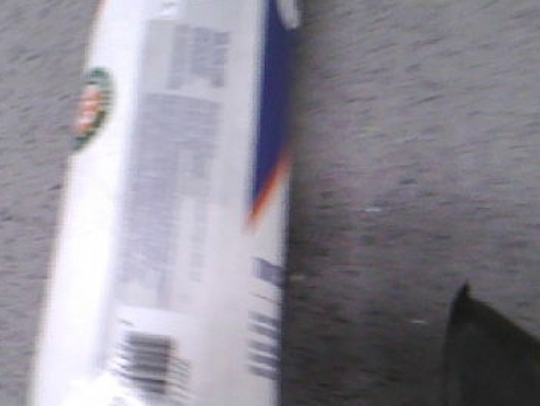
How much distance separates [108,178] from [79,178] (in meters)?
0.013

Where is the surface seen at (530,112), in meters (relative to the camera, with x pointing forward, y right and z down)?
(0.307, 0.102, -0.036)

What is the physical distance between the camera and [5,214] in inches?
11.39

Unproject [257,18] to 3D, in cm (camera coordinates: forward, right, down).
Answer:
(24.4, -0.4, -6.1)

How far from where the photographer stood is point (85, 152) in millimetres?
231

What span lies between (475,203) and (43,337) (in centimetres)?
16.9

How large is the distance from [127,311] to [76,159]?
56 millimetres

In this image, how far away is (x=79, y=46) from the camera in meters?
0.312

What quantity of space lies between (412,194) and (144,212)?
121mm

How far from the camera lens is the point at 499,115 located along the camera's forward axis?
306 mm

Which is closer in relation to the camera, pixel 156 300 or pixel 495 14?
pixel 156 300

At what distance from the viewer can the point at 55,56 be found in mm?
310

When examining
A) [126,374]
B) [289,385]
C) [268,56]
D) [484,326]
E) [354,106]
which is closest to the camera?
[484,326]

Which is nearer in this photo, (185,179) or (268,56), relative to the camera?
(185,179)

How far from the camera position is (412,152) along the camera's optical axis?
0.988ft

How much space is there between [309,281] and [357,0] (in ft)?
0.404

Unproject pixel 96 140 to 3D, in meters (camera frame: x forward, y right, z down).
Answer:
(0.230, -0.055, -0.020)

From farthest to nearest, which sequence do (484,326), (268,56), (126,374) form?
(268,56), (126,374), (484,326)

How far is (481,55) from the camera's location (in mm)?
314

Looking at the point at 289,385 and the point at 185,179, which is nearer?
the point at 185,179

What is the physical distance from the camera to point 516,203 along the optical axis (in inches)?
11.64

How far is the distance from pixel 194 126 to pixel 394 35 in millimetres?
127

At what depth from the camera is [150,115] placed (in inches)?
8.86
